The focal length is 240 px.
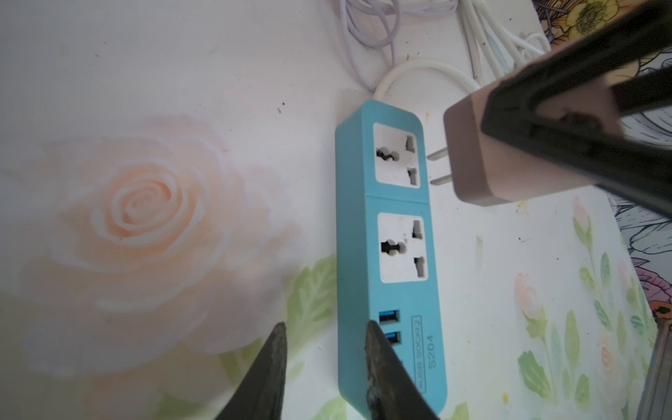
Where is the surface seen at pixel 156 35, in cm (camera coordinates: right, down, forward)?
(-8.9, -8.2, 12.2)

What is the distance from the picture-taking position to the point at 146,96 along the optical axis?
11.5 centimetres

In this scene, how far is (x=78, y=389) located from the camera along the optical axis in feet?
0.29

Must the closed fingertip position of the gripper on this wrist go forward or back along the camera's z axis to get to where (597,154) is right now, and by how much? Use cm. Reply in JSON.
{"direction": "back", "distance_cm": 3.5}

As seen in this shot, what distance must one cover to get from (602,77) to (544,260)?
10.31 inches

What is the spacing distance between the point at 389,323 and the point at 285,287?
0.184ft

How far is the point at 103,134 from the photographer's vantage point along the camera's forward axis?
0.10 metres

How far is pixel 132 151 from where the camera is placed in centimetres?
10.9

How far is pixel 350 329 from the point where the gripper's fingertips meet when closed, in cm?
3.5

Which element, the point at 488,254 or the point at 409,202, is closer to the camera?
the point at 409,202

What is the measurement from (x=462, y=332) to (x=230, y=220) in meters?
0.18

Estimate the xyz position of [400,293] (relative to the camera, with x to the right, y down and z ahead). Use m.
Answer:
(0.037, 0.044, 0.123)

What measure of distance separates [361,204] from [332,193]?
0.03m

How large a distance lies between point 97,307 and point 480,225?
26.1 cm

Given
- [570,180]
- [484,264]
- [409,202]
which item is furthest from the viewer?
[484,264]

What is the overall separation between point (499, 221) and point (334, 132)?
0.19 metres

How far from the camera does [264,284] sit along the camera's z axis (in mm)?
123

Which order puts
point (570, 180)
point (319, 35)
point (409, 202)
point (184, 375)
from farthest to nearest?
point (319, 35) → point (409, 202) → point (184, 375) → point (570, 180)

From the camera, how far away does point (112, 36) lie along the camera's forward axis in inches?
4.47

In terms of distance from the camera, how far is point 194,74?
127 millimetres

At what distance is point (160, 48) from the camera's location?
4.80 inches

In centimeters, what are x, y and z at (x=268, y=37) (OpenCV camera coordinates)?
(-3.9, -9.9, 15.2)

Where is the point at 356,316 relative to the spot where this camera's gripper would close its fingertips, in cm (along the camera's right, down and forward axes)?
(1.4, 0.4, 2.7)

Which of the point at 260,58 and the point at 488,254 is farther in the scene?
the point at 488,254

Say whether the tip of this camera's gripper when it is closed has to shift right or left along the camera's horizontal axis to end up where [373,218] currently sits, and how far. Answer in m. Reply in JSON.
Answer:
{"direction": "right", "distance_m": 0.023}

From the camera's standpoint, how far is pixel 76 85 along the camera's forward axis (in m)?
0.10

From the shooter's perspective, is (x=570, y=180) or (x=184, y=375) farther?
(x=184, y=375)
